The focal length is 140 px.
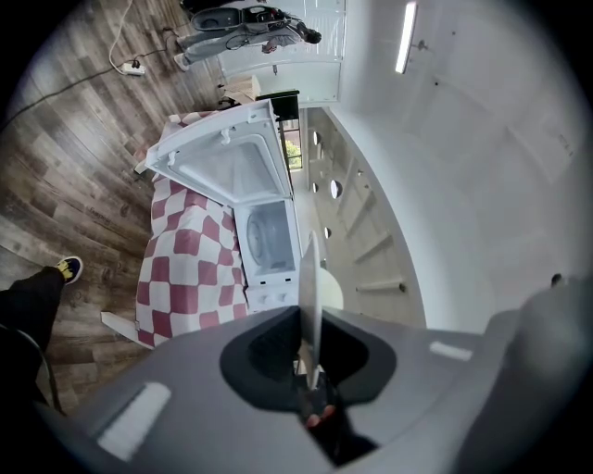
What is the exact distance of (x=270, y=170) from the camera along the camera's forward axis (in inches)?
12.80

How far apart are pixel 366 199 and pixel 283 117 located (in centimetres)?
345.5

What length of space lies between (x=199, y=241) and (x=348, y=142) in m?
2.874

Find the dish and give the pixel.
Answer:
(311, 279)

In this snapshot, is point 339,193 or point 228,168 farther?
point 339,193

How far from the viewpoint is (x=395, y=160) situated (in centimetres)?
184.2

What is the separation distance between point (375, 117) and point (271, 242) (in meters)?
3.779

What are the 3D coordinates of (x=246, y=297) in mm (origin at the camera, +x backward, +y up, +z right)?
(-524, -249, -209)

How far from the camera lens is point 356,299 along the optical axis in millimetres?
5066

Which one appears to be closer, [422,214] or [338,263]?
[422,214]

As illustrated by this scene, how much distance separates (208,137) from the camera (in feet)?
0.553

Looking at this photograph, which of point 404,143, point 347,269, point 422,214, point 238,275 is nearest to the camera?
point 238,275

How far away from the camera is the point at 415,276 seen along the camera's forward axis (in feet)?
4.091

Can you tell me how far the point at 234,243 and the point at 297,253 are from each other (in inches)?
10.12

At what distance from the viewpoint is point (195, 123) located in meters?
0.155

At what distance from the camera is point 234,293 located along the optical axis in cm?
45.9

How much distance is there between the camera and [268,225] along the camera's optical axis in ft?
2.604

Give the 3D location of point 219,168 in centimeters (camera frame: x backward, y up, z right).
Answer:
(-27.5, 15.4, -18.0)
